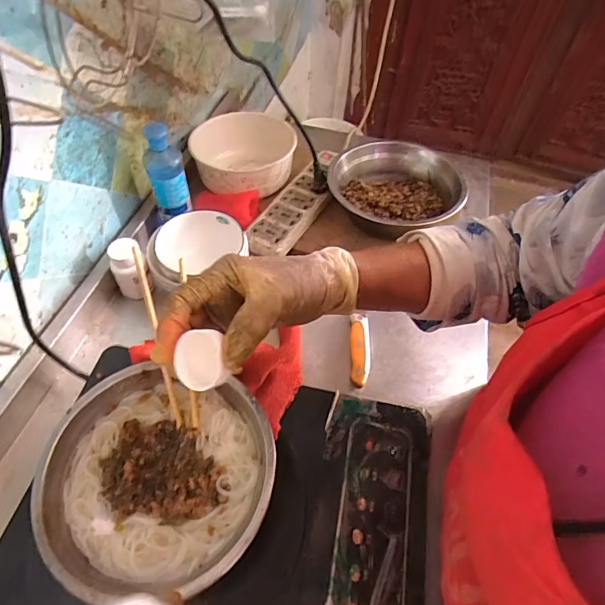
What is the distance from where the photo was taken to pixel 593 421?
0.696 ft

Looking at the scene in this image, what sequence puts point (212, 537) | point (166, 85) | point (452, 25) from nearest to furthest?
point (212, 537) → point (166, 85) → point (452, 25)

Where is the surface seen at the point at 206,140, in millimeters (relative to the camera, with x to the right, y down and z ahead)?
(-156, -264, 672)

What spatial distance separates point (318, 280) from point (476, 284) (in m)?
0.145

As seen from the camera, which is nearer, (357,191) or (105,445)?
(105,445)

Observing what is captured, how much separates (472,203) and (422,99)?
0.885 m

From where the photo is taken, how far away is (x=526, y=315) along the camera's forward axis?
0.384 meters

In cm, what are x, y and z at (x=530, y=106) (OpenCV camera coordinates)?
(77.2, -66.7, 144.4)

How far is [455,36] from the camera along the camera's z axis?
1202 mm

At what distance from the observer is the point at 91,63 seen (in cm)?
43.7

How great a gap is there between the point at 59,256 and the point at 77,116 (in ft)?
0.501

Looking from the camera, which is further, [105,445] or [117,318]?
[117,318]

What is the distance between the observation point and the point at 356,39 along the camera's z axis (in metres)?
1.379

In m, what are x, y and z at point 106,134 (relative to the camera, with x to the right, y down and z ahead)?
(-0.233, -0.199, 0.484)

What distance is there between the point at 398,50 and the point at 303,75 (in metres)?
0.407

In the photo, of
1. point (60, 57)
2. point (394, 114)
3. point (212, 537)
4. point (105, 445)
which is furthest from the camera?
point (394, 114)

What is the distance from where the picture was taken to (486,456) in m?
0.214

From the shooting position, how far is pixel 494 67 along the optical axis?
4.346 feet

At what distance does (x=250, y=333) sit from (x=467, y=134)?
5.154 feet

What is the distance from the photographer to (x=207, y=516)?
1.075 ft

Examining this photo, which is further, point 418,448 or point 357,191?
point 357,191

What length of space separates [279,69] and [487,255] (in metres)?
0.994

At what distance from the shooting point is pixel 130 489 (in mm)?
336
